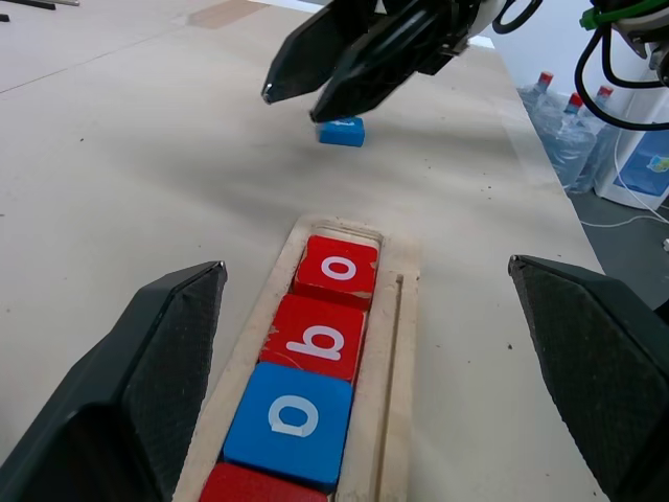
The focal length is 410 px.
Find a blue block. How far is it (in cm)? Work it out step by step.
Location: (342, 132)
Edge pixels: (316, 132), (364, 132)
Apparent size = 364 − 316 = 48 px
Real size ≈ 3.2 cm
Distance = focal length × real size ÷ apparent size = 410 × 3.2 ÷ 48 = 27.3 cm
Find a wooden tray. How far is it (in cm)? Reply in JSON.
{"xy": [389, 315], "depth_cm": 16.0}
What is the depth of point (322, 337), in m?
0.138
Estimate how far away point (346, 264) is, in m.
0.170
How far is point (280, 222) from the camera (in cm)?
20.4
